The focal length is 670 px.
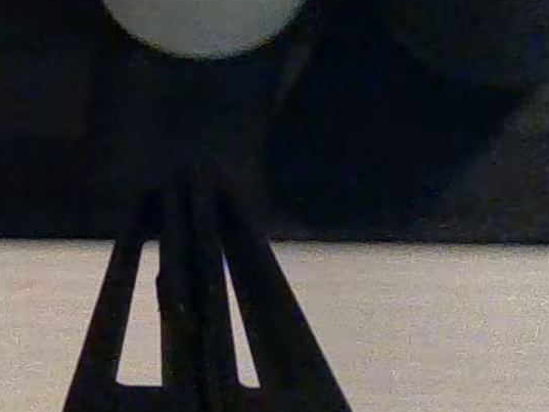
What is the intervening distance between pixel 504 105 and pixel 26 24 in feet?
0.44

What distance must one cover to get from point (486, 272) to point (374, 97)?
53 millimetres

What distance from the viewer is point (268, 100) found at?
0.601 ft

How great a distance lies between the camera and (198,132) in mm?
176

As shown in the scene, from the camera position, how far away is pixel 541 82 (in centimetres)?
20.1

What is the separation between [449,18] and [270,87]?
4.9cm

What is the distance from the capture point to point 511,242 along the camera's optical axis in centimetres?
18.3

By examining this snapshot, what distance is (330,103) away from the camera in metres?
0.19

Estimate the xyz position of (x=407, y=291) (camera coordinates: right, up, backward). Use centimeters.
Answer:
(3.1, -2.1, -17.3)

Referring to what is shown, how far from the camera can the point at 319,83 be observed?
0.19 metres

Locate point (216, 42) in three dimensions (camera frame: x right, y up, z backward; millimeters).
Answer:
(-16, 43, -175)

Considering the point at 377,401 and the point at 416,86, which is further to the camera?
the point at 416,86

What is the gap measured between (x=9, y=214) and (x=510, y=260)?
5.00 inches

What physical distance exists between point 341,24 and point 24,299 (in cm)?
11.6

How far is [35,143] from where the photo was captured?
0.546ft

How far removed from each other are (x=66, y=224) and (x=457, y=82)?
113 millimetres

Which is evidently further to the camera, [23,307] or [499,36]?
[499,36]

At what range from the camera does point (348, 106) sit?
0.19 meters

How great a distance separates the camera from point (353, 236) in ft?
0.57

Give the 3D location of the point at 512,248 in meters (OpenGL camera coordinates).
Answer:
(0.058, -0.011, -0.183)
